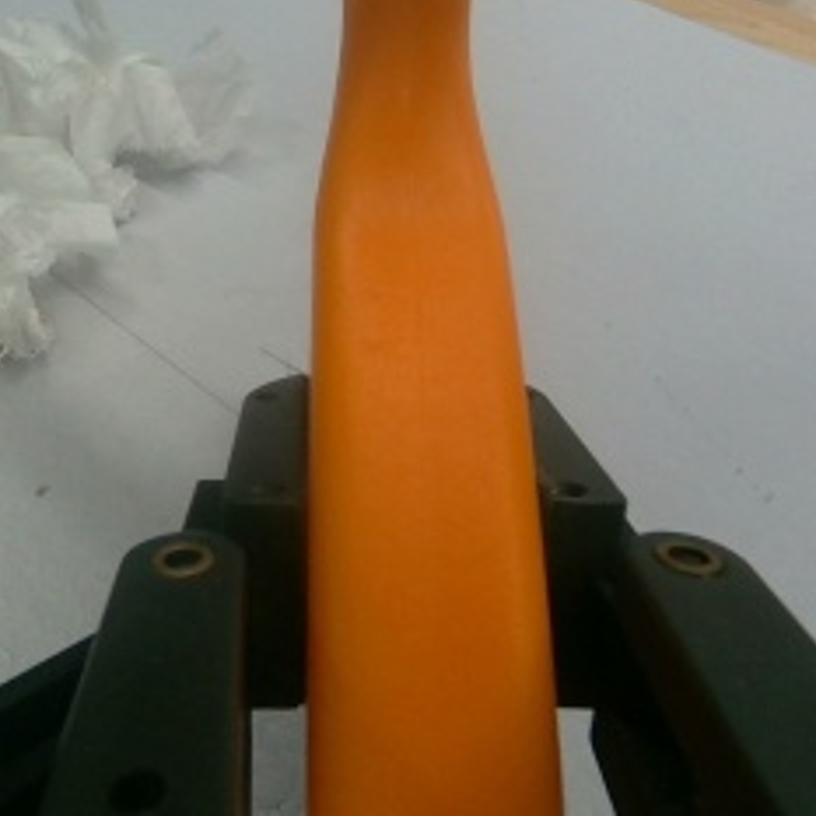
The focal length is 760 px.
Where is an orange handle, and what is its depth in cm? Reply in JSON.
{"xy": [429, 600], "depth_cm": 7.1}
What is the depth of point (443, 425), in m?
0.079
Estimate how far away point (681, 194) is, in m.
0.264
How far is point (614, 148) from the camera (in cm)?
27.9
